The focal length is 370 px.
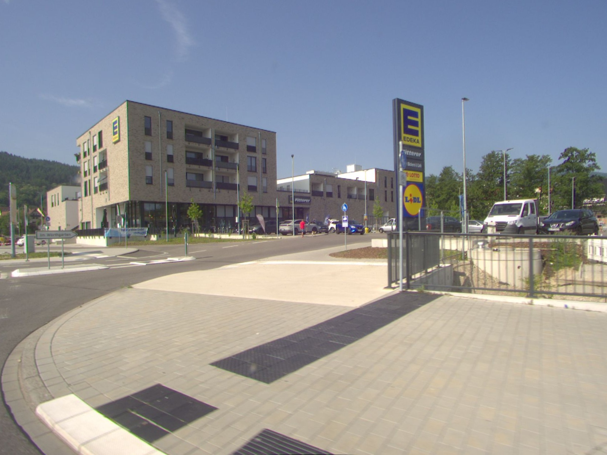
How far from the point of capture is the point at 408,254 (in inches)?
337

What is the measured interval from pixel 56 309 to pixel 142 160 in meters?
44.6

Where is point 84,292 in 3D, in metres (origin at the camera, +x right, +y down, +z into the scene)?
(-6.38, 1.81, 10.89)

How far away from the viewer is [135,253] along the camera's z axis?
30.7 meters

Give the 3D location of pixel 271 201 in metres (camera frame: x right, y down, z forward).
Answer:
(-5.46, -4.24, 62.97)

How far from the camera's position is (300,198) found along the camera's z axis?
6743 cm

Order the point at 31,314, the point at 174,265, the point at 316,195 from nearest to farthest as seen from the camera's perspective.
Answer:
1. the point at 31,314
2. the point at 174,265
3. the point at 316,195

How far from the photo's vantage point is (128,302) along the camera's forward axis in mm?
7998

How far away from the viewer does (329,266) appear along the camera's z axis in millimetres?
14856

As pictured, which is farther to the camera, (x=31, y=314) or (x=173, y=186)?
(x=173, y=186)

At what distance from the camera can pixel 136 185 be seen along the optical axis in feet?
158

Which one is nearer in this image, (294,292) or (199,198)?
(294,292)

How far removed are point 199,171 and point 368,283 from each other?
50.8 metres

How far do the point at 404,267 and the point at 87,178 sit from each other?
65380mm

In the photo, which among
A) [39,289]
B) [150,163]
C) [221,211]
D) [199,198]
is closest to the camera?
[39,289]

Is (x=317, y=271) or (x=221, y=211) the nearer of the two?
(x=317, y=271)

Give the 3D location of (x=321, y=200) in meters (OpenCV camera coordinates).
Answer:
(3.48, -4.96, 71.37)

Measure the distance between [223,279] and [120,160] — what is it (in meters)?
45.3

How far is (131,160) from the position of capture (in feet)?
156

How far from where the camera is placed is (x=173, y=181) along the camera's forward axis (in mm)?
51553

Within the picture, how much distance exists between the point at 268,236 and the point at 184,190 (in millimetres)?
18159

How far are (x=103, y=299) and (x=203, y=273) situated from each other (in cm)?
545

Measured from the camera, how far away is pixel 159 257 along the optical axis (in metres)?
26.4
